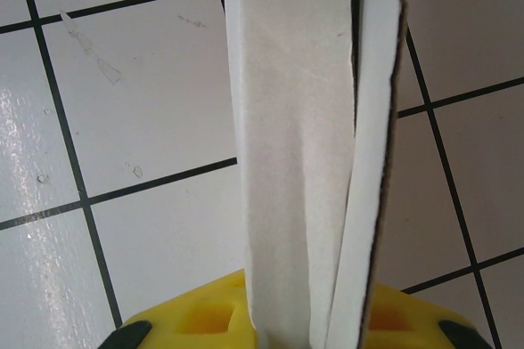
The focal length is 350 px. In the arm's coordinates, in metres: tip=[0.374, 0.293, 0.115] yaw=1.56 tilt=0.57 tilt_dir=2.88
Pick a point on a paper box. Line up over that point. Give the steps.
Paper box: at (285, 116)
Where the gripper would land: (292, 284)
Offset right in the picture ~ -0.005 m
Offset up in the picture ~ 0.039 m
Picture right, in the arm's axes = (cos(yaw), sin(yaw)) = (cos(1.56), sin(1.56)) = (0.011, 1.000)
Picture up, in the arm's axes = (-sin(yaw), cos(yaw)) = (-1.000, 0.011)
Move = offset right * picture right + offset up * picture up = -0.005 * (0.011, 1.000) + 0.039 * (-1.000, 0.011) = (-0.039, -0.005) m
Target = tip + move = (0.374, 0.293) + (-0.039, -0.005) = (0.335, 0.288) m
Length of the move = sqrt((-0.039)**2 + (-0.005)**2) = 0.039 m
Lined up already (within 0.02 m)? 0.039 >= 0.02, so no
